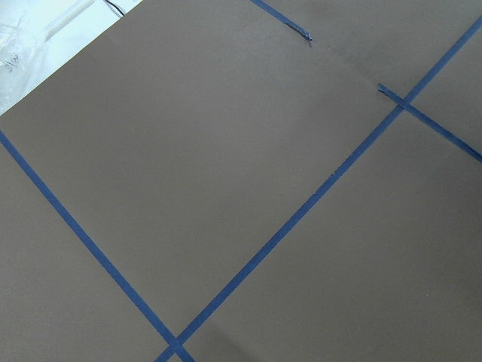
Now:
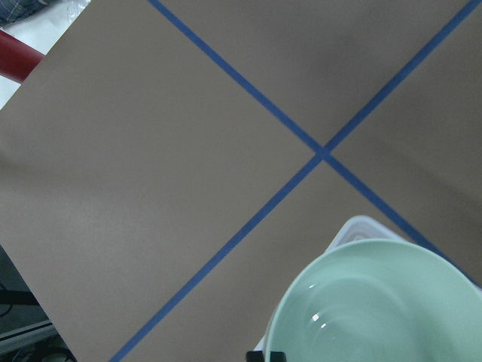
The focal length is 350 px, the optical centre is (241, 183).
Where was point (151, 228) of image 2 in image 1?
out of view
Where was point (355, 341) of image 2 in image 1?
out of view
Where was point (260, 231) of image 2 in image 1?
out of view
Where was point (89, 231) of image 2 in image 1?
out of view
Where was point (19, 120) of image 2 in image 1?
out of view
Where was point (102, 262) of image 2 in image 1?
out of view
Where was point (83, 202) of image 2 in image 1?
out of view
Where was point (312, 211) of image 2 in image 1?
out of view
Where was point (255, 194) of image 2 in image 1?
out of view
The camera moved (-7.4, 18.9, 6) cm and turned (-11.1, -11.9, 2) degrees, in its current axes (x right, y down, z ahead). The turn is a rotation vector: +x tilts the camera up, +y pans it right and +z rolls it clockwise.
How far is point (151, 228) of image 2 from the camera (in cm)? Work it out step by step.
Match in image 1: out of view, so can't triangulate
Depth by eye ≈ 39.7 cm
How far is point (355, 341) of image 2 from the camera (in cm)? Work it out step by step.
Match in image 1: out of view, so can't triangulate
Depth by eye ≈ 21.6 cm
